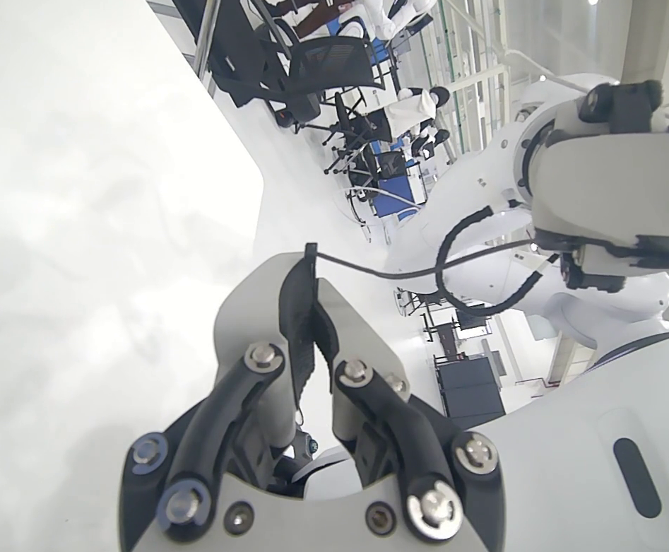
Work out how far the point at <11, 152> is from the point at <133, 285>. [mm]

They're about 136 mm apart.

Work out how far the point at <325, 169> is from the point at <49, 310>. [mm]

They're about 3997 mm apart.

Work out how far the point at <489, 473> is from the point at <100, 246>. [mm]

They're about 323 mm apart.

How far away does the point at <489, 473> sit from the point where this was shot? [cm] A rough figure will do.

7 cm, roughly.

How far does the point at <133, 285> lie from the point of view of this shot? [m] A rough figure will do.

I'd estimate 0.30 m.

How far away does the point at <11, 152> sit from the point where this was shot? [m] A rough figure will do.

The point at <11, 152> sits about 0.22 m away.

